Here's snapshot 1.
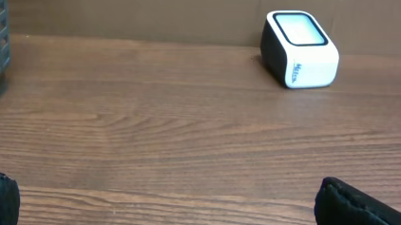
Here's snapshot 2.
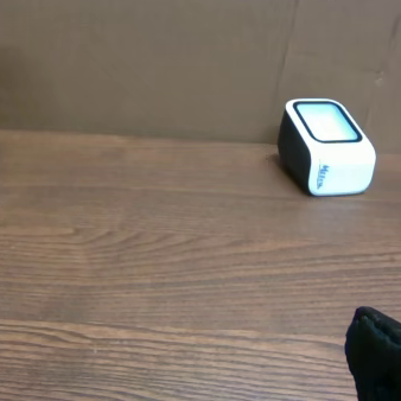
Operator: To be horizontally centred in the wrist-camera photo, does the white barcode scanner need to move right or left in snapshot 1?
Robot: left
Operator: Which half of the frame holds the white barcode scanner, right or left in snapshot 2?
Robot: right
